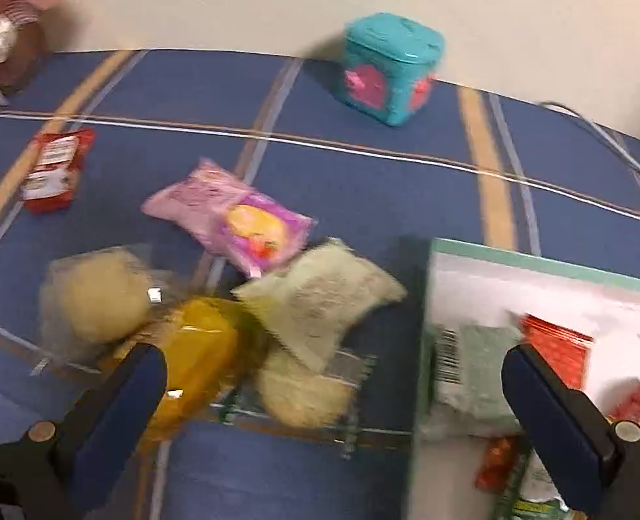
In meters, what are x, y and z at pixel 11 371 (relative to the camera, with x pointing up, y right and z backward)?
(-0.079, -0.208, -0.203)

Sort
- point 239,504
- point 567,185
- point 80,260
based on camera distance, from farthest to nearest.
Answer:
point 567,185, point 80,260, point 239,504

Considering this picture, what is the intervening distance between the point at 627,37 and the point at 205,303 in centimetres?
54.2

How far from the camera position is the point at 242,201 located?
0.250 m

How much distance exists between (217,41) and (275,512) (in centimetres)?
47.6

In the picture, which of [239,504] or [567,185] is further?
[567,185]

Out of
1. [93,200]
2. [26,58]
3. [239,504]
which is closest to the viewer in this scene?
[239,504]

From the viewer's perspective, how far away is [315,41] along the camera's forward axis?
16.31 inches

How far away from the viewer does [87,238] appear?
0.267 m

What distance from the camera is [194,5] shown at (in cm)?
38.4

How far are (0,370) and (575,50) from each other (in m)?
0.643

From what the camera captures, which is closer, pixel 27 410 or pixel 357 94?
pixel 27 410

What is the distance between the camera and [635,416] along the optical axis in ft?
0.619

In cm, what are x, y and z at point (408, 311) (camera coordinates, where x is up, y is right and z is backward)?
(-3.4, 5.8, -25.7)

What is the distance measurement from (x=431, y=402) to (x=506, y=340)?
62 mm

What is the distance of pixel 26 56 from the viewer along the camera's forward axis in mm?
371

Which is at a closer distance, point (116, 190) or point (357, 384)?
point (357, 384)

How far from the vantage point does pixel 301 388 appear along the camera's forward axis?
205mm

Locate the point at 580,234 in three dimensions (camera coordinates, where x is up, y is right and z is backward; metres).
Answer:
(0.020, 0.237, -0.309)

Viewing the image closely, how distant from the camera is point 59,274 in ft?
0.648

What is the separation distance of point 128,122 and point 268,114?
0.463 ft

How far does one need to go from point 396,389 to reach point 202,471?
0.122 meters

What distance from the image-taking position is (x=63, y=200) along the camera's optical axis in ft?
0.890
